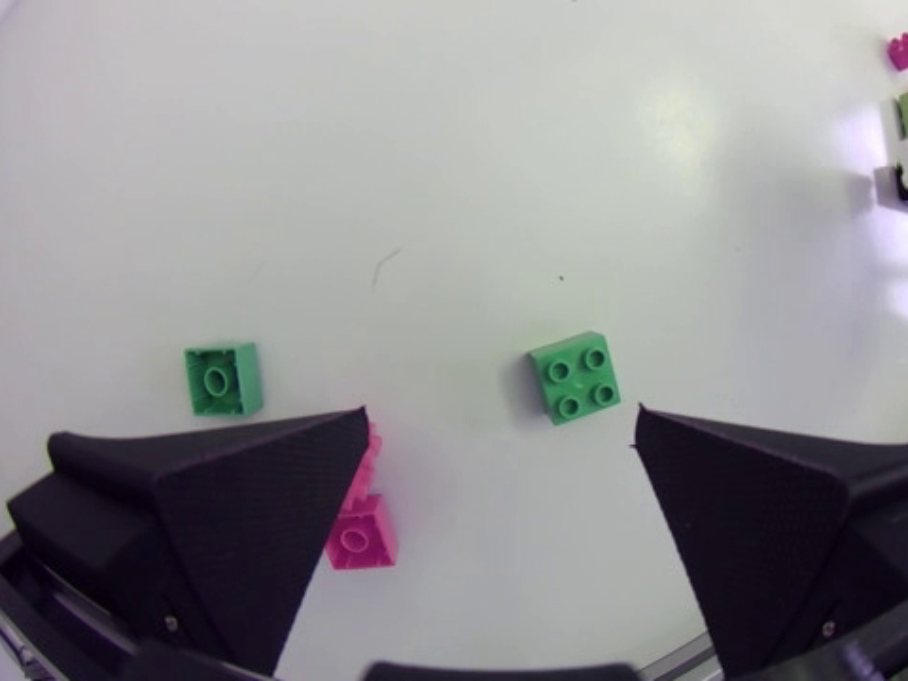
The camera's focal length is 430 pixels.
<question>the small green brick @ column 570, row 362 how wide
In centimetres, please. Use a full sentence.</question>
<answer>The small green brick @ column 570, row 362 is approximately 3.2 cm in width.</answer>
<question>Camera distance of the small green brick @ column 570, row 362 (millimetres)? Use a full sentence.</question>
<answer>From where the picture was taken, the small green brick @ column 570, row 362 is about 177 mm away.</answer>
